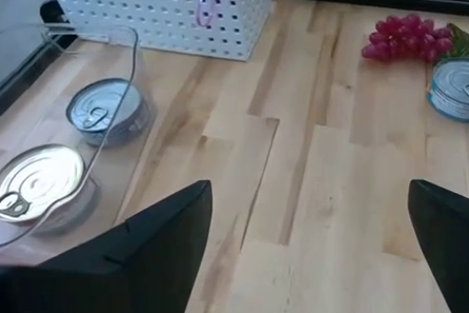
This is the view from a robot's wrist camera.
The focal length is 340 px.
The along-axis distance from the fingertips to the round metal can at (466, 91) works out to 12.0 inches.
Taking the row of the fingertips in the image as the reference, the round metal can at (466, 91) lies above it.
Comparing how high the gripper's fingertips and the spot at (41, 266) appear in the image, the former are higher.
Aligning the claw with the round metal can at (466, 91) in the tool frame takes 8.3 inches to the right and 1.5 inches down.
